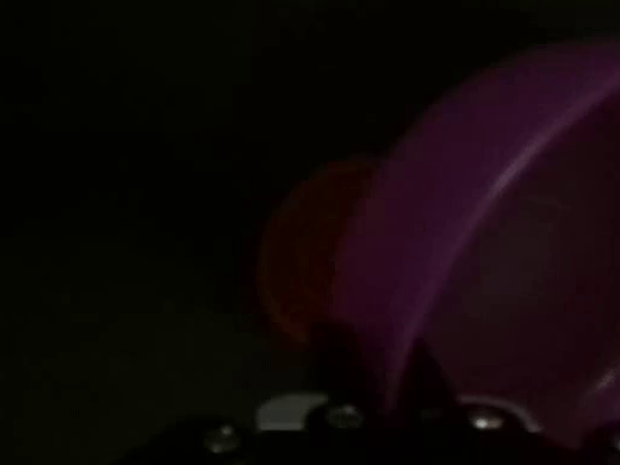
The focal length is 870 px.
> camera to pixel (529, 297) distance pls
0.214 m
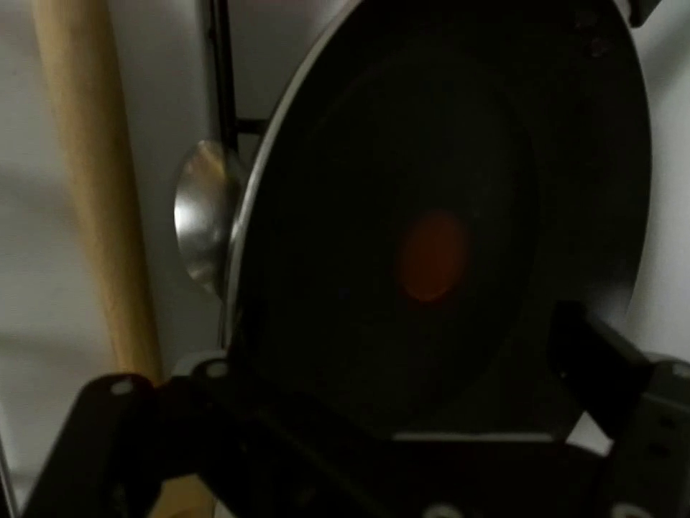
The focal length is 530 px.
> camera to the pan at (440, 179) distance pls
0.259 m
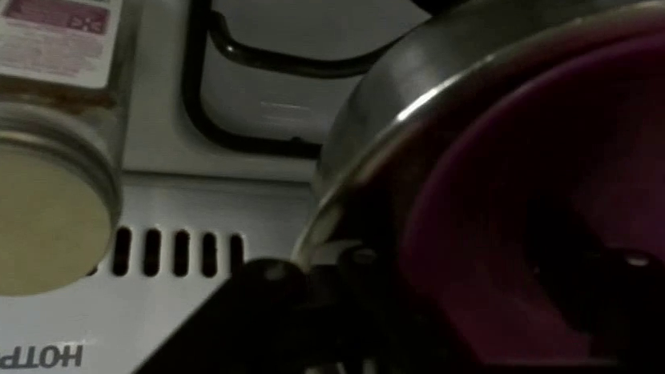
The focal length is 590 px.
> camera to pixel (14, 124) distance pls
0.122 m
